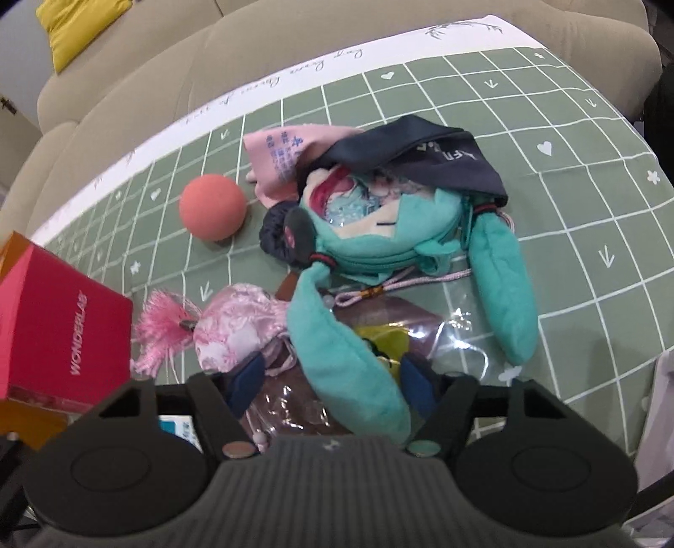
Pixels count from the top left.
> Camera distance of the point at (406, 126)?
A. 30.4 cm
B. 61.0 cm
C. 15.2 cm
C
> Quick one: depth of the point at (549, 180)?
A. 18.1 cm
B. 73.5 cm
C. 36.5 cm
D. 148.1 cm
A
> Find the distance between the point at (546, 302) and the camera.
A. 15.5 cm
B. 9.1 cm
A
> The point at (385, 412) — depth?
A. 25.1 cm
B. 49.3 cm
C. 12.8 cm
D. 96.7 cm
C
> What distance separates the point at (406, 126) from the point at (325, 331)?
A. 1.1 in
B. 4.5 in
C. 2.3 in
B
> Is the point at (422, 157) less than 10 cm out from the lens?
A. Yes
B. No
B
